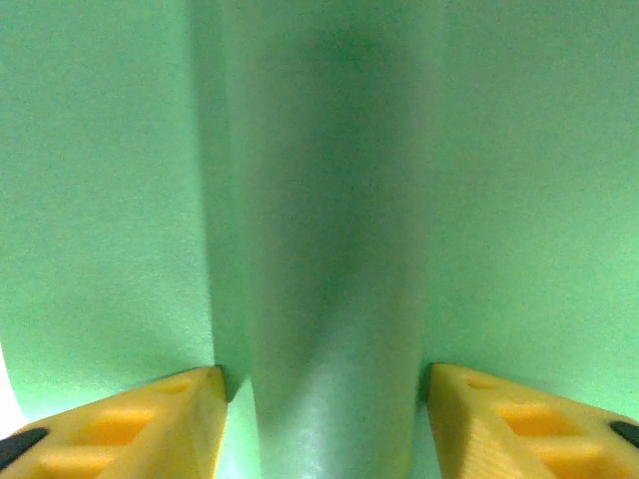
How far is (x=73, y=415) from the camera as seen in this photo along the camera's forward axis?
6.8 cm

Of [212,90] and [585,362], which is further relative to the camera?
[585,362]

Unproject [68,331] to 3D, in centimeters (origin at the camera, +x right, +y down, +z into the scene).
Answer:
(-5.8, 2.1, 8.9)

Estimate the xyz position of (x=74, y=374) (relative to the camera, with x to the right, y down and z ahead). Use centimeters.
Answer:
(-5.9, 3.3, 9.4)

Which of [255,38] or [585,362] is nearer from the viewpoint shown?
[255,38]

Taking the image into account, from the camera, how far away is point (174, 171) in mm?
76

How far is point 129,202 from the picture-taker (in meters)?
0.078

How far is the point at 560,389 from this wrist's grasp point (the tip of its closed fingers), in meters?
0.059

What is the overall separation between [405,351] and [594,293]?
0.045 metres

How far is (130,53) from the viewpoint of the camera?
0.068 metres

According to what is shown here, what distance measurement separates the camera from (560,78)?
7.1cm

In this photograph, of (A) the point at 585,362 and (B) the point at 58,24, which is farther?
(A) the point at 585,362

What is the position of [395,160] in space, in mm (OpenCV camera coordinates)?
(14, -15, 73)

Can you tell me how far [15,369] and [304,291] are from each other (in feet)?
0.247

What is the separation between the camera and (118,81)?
70mm

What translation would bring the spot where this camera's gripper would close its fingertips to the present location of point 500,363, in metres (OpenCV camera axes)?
(0.042, -0.005, 0.000)

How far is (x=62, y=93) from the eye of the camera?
0.070 m

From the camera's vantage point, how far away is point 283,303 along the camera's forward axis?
0.077 meters

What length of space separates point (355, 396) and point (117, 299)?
5.6 centimetres

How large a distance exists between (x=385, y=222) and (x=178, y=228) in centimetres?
4.2

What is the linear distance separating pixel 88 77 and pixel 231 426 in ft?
0.269

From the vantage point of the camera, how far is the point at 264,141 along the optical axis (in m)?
0.072

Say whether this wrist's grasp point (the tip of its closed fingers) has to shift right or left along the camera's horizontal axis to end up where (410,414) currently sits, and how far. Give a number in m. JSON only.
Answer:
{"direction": "right", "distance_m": 0.019}
